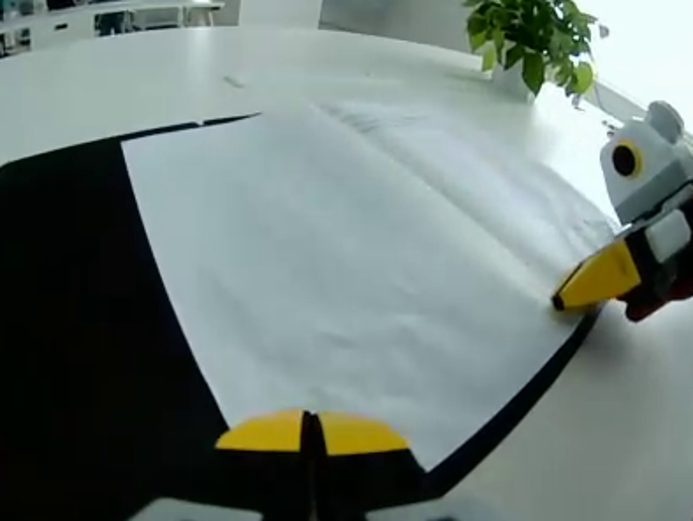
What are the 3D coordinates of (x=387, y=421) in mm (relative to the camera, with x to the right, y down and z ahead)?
(16, 59, 128)

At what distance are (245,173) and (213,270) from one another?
0.09 m

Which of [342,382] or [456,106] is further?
[456,106]

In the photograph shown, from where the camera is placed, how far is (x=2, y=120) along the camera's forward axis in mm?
253

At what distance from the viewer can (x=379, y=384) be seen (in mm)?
139

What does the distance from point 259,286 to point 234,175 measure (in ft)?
0.33

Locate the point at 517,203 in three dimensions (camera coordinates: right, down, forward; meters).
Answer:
(0.139, -0.044, 0.274)

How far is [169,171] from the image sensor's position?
0.738 ft

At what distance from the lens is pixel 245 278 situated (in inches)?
6.60

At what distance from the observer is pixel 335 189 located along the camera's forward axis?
239 mm

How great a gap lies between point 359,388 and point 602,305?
192 millimetres

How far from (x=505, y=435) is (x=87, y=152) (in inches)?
12.81

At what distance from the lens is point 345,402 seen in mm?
131

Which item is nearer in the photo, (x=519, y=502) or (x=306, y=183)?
(x=519, y=502)

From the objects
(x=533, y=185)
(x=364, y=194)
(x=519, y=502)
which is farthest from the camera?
(x=533, y=185)

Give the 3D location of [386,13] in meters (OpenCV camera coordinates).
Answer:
(0.394, -2.111, 2.676)

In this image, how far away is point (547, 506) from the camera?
0.358 ft

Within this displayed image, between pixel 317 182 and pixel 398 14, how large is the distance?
313.5cm

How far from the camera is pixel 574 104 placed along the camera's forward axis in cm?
110.0

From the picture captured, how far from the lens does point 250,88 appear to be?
0.39 meters

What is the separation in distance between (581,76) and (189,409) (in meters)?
1.05

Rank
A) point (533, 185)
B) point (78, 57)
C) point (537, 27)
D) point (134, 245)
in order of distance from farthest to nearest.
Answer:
point (537, 27) > point (78, 57) > point (533, 185) > point (134, 245)

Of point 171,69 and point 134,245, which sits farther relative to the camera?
point 171,69
